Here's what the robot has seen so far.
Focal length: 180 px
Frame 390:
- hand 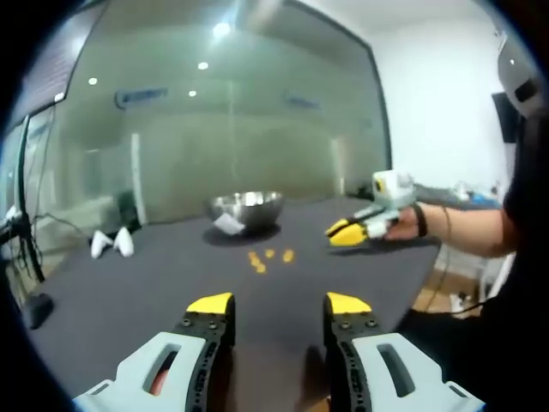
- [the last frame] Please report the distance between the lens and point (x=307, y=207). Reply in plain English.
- I'd say 711 mm.
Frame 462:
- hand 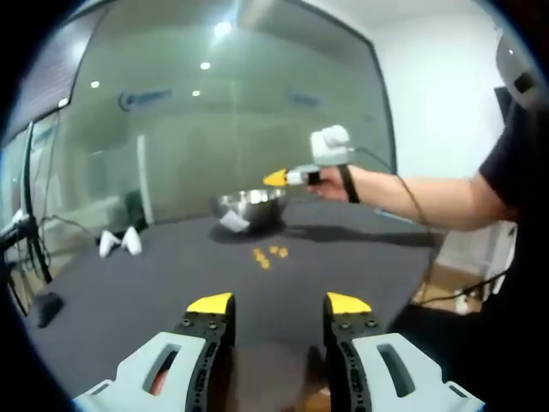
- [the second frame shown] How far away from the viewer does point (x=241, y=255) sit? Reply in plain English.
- Close to 338 mm.
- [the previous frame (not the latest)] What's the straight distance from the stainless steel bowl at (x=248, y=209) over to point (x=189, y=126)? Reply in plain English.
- My estimate is 517 mm.
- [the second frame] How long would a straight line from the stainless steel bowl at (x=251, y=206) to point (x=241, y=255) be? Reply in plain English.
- Somewhere around 104 mm.
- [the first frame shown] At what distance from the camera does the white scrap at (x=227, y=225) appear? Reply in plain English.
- 385 mm from the camera.
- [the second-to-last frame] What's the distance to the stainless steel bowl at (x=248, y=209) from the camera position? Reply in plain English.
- About 365 mm from the camera.
